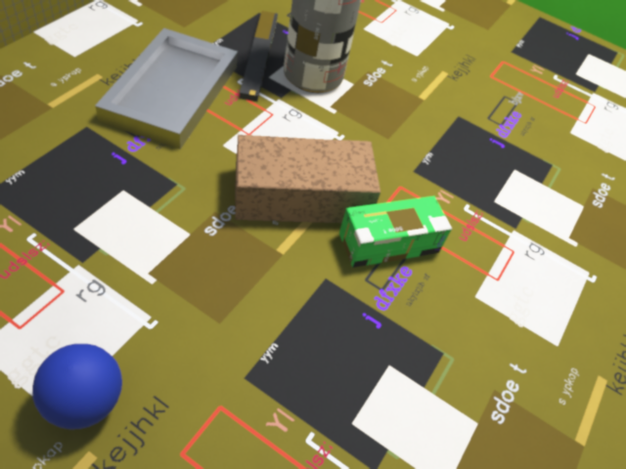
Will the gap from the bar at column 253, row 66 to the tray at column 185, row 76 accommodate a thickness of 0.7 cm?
Yes
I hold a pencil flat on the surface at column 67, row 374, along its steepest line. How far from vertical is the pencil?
80°
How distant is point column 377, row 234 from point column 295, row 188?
6.1 cm
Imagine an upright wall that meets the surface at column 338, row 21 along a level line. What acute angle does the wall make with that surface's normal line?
90°
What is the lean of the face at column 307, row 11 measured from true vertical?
0°
